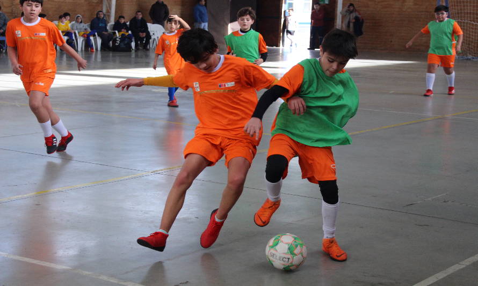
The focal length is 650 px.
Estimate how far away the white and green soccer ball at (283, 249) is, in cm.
381.1
